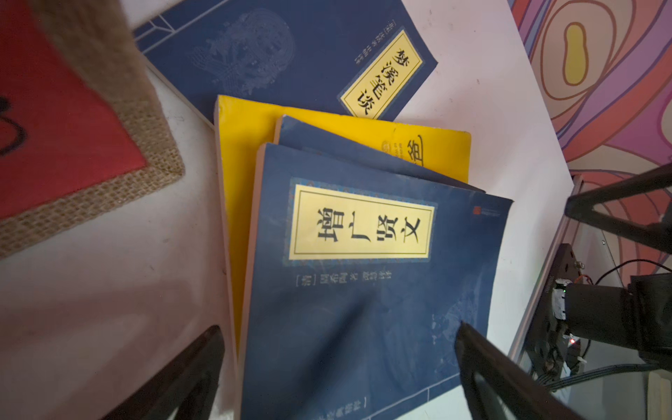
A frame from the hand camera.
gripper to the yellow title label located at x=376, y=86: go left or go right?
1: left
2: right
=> 2
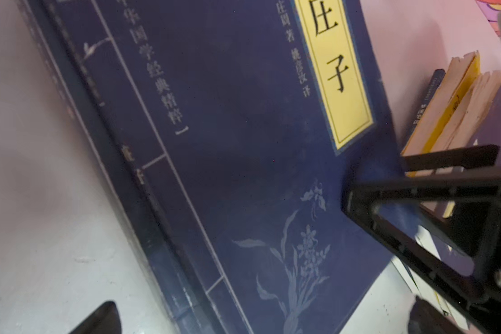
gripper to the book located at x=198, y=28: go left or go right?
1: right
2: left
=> 2
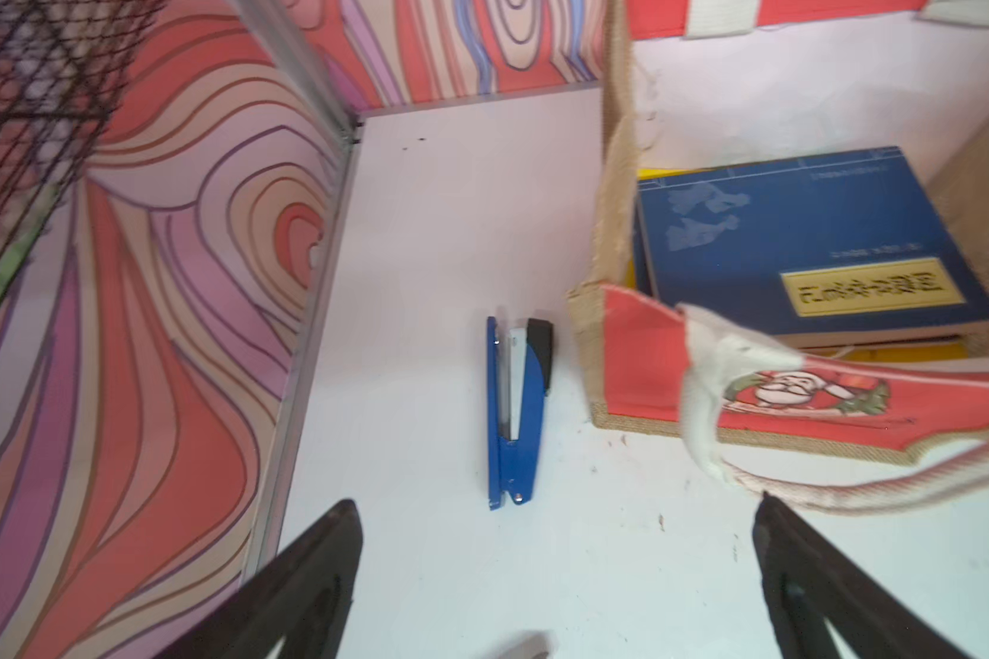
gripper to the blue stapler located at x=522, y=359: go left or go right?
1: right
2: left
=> 2
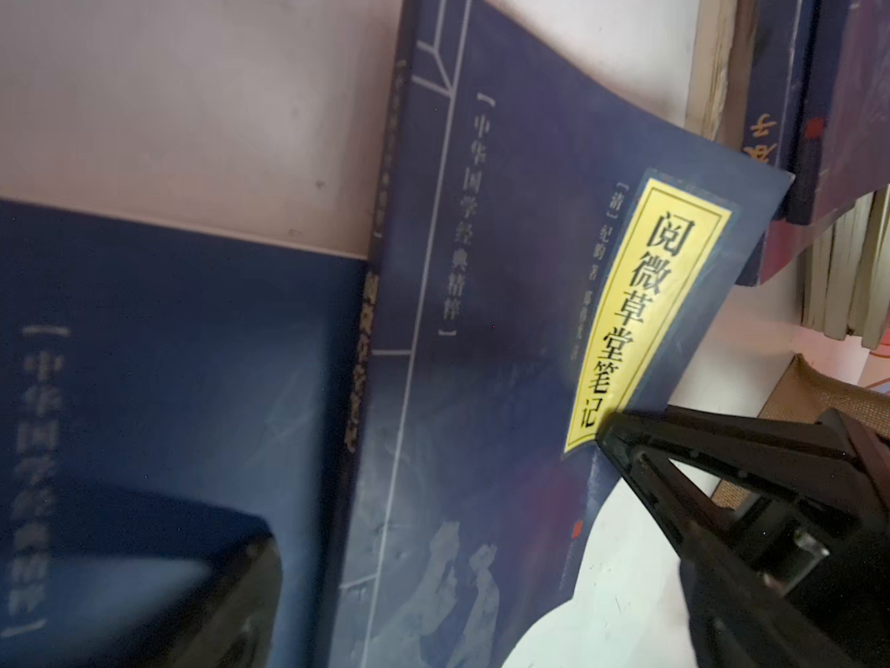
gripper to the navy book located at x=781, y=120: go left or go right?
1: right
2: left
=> 1
